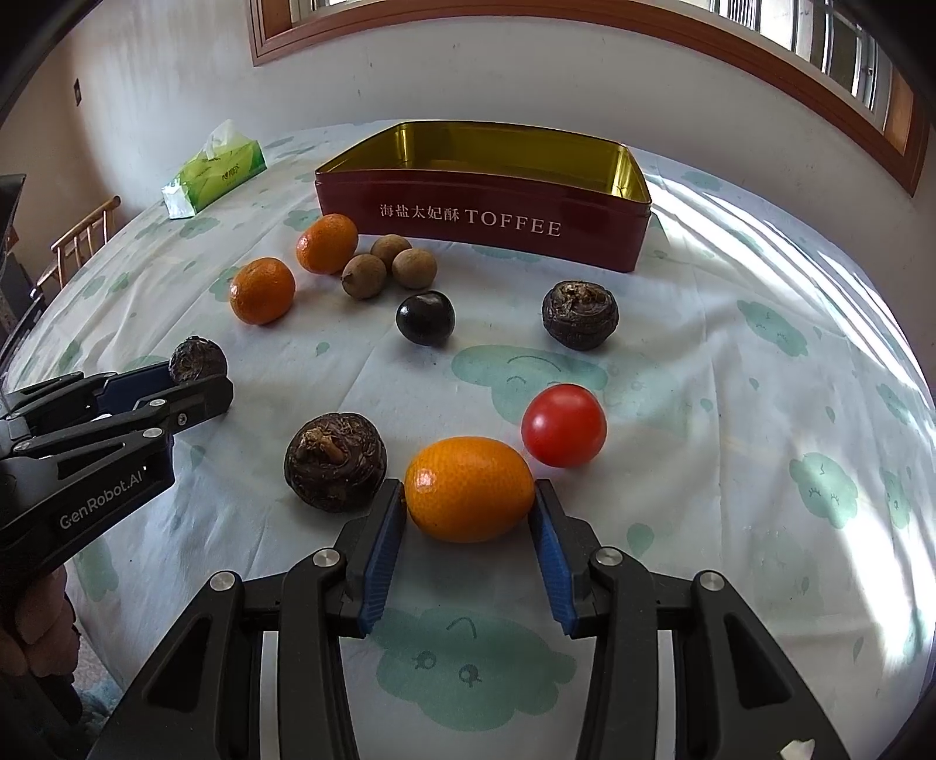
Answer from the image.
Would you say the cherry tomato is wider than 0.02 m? yes
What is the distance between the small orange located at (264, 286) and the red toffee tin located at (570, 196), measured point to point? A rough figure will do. around 0.18 m
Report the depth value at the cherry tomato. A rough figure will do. around 0.12 m
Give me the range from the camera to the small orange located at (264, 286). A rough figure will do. around 0.17 m
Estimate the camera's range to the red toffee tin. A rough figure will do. around 0.18 m
